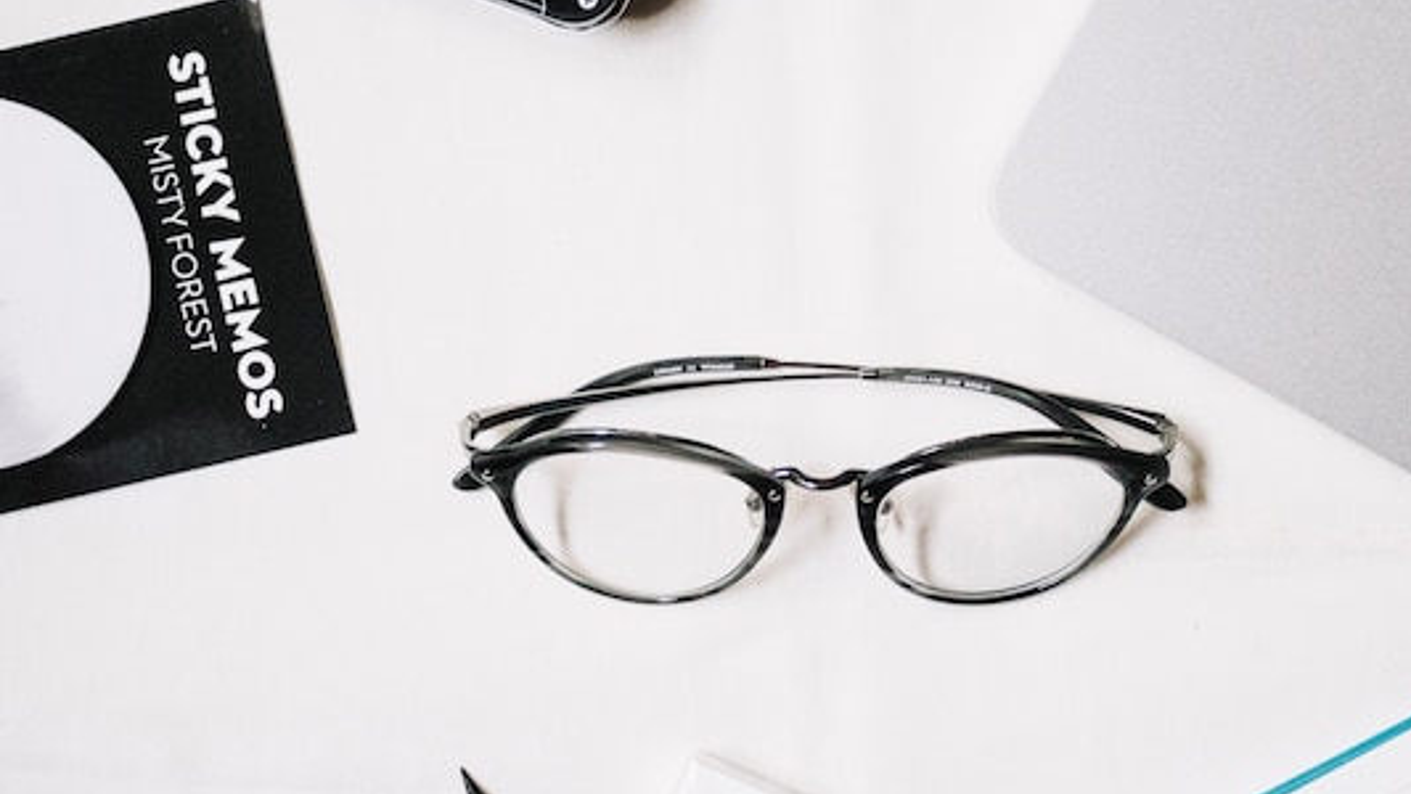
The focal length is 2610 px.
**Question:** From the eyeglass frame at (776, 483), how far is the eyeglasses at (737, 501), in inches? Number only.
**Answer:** 0.6

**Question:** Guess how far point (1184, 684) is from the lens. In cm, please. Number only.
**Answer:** 51.1

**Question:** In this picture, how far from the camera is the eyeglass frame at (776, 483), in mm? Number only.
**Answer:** 504

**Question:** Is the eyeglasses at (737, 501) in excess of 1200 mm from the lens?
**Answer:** no

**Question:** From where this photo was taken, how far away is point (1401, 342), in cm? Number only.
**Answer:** 48.5

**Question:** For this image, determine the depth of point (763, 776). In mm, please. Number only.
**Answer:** 515

